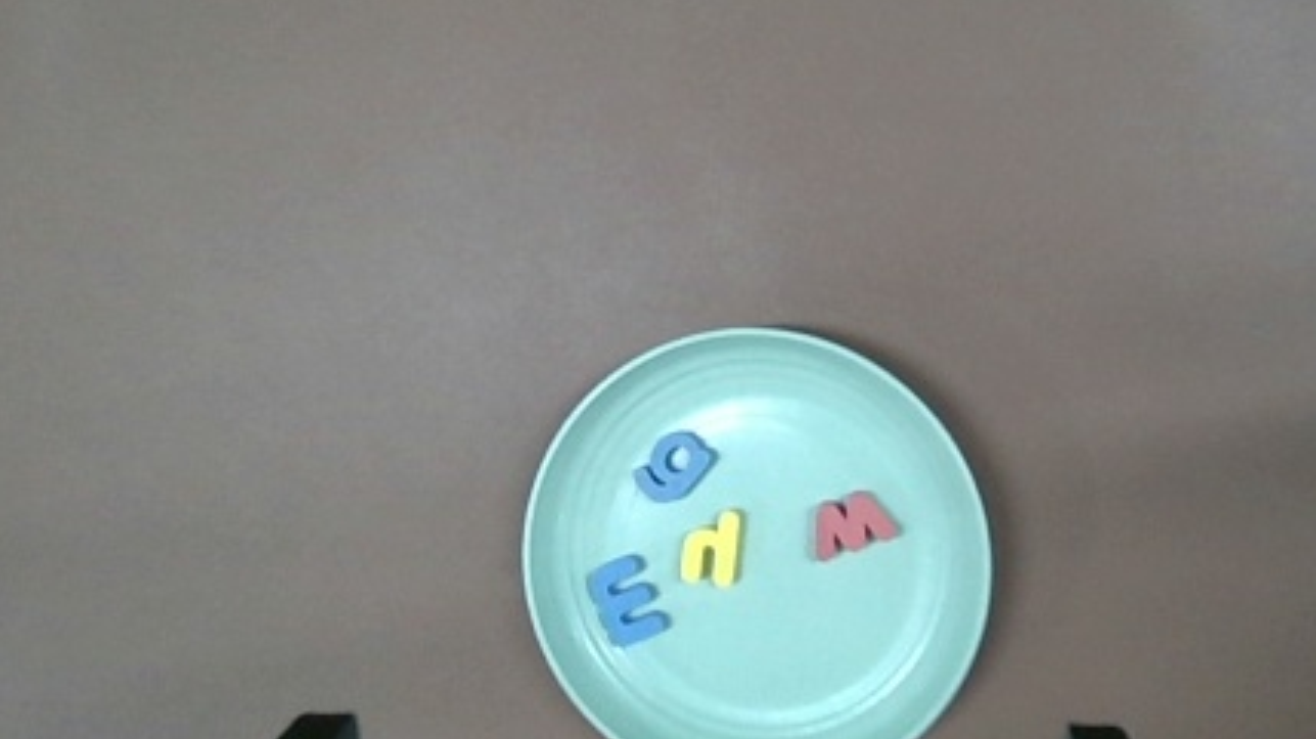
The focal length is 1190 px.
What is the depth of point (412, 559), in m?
0.549
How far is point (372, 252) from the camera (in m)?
0.545
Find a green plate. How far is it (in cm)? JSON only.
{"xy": [783, 700], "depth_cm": 52.5}
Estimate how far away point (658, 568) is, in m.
0.531
